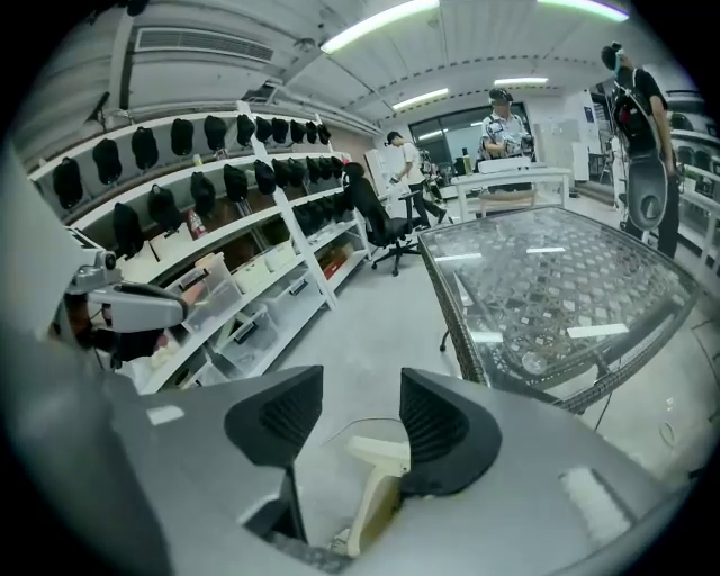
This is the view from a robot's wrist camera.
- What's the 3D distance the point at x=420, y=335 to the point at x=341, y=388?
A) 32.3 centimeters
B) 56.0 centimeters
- B
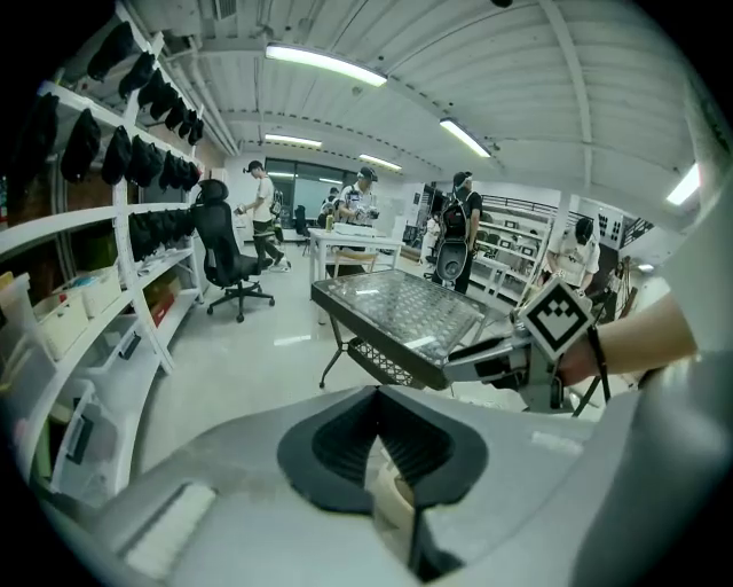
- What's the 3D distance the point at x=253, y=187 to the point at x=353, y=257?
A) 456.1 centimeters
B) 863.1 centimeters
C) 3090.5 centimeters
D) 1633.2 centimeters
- A
